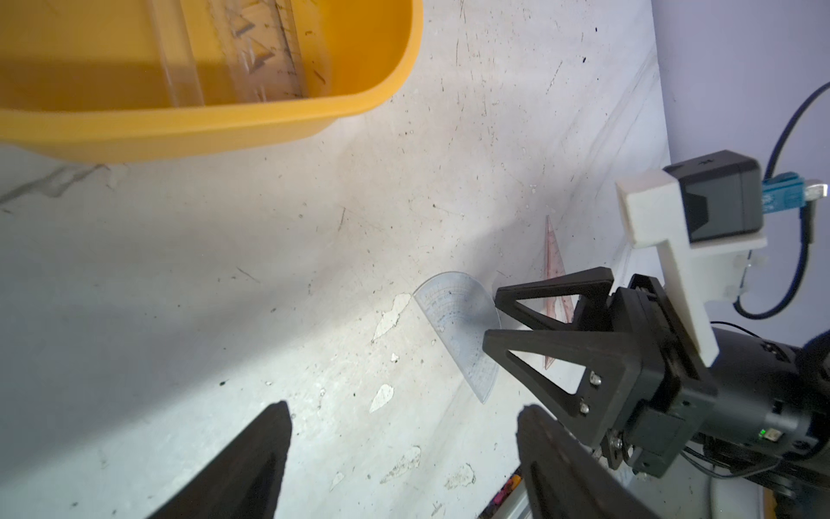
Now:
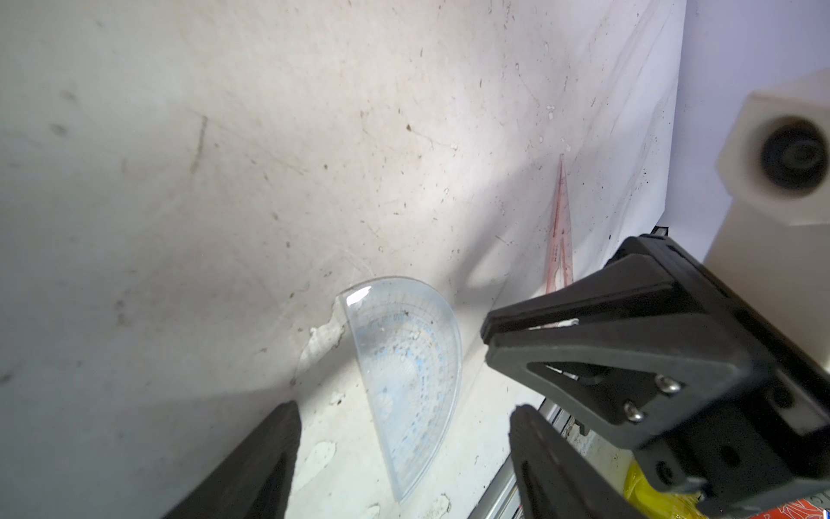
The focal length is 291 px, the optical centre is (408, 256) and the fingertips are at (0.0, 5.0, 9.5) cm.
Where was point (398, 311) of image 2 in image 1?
[431, 310]
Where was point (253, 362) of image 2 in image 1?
[355, 324]
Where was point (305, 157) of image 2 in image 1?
[382, 223]
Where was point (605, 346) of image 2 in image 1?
[548, 341]
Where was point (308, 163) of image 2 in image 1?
[384, 225]
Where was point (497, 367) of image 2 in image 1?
[487, 352]
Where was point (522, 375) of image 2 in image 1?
[504, 361]
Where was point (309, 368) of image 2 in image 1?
[380, 335]
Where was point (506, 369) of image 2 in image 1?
[493, 354]
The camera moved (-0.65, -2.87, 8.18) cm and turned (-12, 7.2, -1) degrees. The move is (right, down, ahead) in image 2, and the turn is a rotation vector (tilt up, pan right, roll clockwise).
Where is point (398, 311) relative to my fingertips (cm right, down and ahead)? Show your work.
Same point in image 1: (431, 310)
Lens distortion: small
With the camera's turn undone = (431, 310) rotated by (12, -7.2, 1) degrees = (394, 248)
Parallax in y = 248 - 311 = -63 px
Pixels from centre = 248 - 256 = -8 px
Depth = (focal length * move down - pixels from centre * move ahead) / parallax = (291 * (-2.87) - (-8) * 8.18) / (-63) = (-835.17 - (-65.44)) / (-63) = -769.73 / (-63) = 12.2 cm
Right of the camera = (x - centre x) * depth / focal length = (398 - 408) * 12.2 / 291 = -0.4 cm
Down from the camera = (y - centre y) * depth / focal length = (311 - 256) * 12.2 / 291 = 2.3 cm
From the fingertips = (right, down, depth) - fingertips = (-0.4, 2.3, 12.2) - (0.0, 5.0, 9.5) = (-0.4, -2.7, 2.7) cm
Between the fingers? no
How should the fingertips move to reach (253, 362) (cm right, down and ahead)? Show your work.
Same point in image 1: (355, 324)
Lens distortion: small
With the camera's turn undone = (355, 324) rotated by (12, -7.2, 1) degrees = (317, 262)
Parallax in y = 262 - 362 = -100 px
Pixels from centre = 262 - 256 = 6 px
Depth = (focal length * move down - pixels from centre * move ahead) / parallax = (291 * (-2.87) - 6 * 8.18) / (-100) = (-835.17 - 49.08) / (-100) = -884.25 / (-100) = 8.8 cm
Right of the camera ~ -4.7 cm
Down from the camera ~ 3.0 cm
From the fingertips = (right, down, depth) - fingertips = (-4.7, 3.0, 8.8) - (0.0, 5.0, 9.5) = (-4.7, -2.0, -0.7) cm
Between the fingers? no
